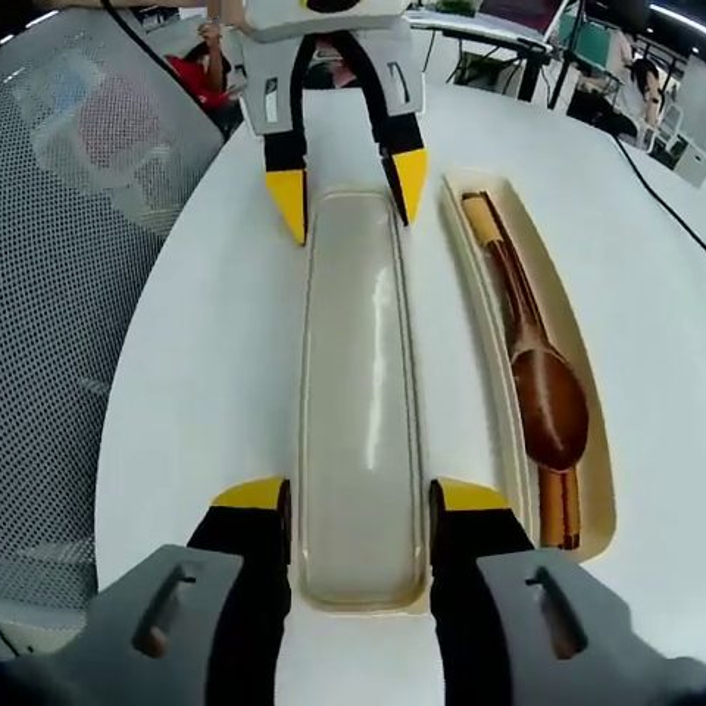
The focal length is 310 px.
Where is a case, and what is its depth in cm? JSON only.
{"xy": [602, 486], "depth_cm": 9.6}
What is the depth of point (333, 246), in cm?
17.1
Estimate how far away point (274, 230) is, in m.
0.189
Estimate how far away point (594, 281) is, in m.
0.170
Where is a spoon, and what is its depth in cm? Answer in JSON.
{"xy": [550, 405], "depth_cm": 11.0}
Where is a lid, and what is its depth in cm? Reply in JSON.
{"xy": [359, 397], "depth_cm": 13.5}
